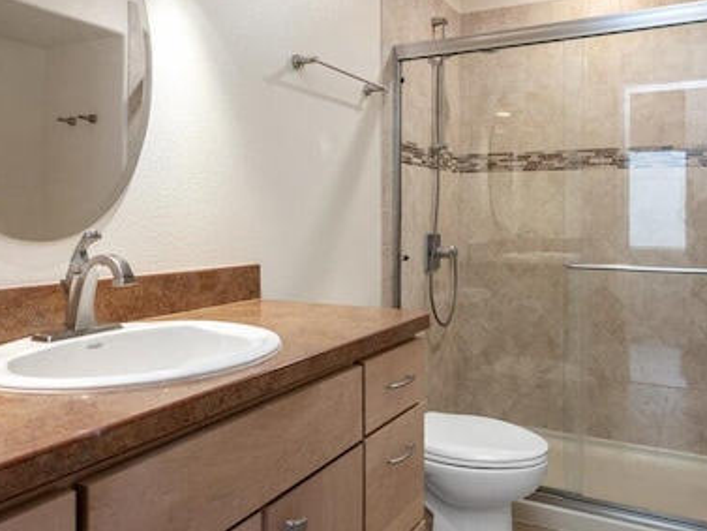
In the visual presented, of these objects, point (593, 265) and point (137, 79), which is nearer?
point (137, 79)

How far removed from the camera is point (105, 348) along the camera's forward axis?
46.3 inches

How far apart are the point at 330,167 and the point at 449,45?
0.80 meters

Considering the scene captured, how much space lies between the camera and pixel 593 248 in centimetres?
239

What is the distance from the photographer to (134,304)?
1.38m

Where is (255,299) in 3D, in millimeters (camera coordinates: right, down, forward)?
(-277, 96, 1721)

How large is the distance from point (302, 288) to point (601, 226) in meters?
1.32

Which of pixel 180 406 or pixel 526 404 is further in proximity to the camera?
pixel 526 404

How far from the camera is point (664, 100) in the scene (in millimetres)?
2224

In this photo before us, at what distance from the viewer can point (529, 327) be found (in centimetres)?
259

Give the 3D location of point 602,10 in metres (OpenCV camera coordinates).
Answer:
(1.26, -1.29, 2.74)

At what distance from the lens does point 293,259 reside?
191cm

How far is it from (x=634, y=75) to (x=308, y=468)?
208cm

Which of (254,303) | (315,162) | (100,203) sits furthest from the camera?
(315,162)

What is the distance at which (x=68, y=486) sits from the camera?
0.67 m

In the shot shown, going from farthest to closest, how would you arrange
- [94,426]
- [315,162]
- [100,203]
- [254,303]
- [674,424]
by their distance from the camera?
1. [674,424]
2. [315,162]
3. [254,303]
4. [100,203]
5. [94,426]

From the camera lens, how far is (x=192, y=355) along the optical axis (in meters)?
1.26

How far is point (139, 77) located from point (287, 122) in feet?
1.79

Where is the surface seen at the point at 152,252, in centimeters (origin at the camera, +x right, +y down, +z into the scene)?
(-48, -4, 146)

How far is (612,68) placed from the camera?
7.41ft

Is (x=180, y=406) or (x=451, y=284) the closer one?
(x=180, y=406)

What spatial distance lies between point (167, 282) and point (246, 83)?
0.64m

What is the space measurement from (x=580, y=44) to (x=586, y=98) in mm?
223
